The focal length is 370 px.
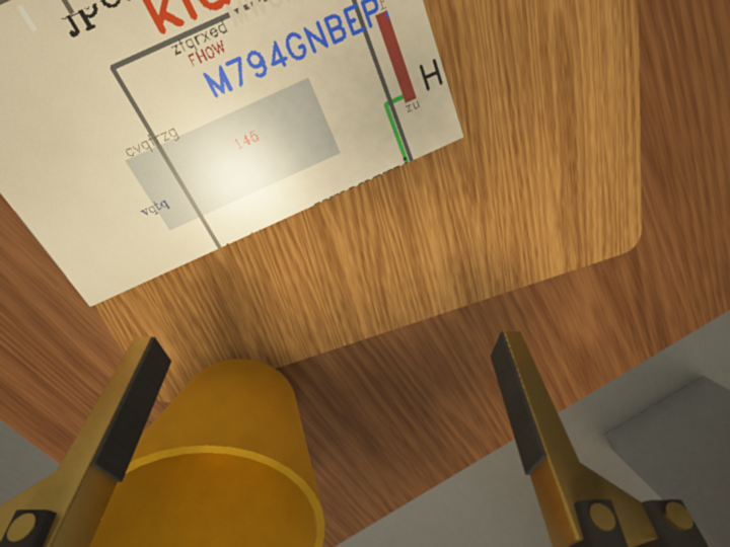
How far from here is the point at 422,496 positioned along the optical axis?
1295mm

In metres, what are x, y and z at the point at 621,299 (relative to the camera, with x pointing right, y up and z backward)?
(0.155, -0.016, -0.222)

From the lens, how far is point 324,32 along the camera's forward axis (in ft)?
0.433

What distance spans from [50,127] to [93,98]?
1.9cm

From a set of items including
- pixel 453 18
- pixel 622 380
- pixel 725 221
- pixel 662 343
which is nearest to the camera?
pixel 453 18

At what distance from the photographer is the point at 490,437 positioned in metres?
0.242

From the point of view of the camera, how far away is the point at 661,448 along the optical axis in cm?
119.8

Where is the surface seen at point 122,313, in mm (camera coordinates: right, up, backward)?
(-119, -20, -179)

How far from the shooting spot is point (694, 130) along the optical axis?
195 millimetres

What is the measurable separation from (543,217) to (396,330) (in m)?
0.100

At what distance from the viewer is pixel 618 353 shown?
0.235 m

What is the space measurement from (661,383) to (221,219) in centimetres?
164.6

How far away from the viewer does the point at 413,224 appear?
187 mm

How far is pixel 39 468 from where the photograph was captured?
1.040 meters

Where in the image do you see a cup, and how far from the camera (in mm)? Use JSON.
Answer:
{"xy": [220, 483], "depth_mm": 192}

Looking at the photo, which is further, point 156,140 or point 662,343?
point 662,343

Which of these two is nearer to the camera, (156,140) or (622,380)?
(156,140)

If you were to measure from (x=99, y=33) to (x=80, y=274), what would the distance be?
8.7cm
